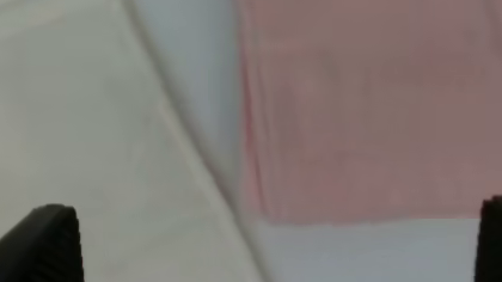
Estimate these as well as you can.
(1) Please check if the fingers are aligned to the pink towel at <435, 57> within 4.7 centimetres. Yes or no?
Solution: no
(2) is the gripper right of the cream-white towel at <17, 120>
Yes or no?
Solution: yes
(3) What is the distance between the camera and the cream-white towel at <17, 120>? A rough figure will do. Tell me briefly.
Solution: 29 centimetres from the camera.
(4) How far away from the viewer does the pink towel at <435, 57> sit? A rough figure will do. Answer in a sentence.
Solution: Its depth is about 28 centimetres.
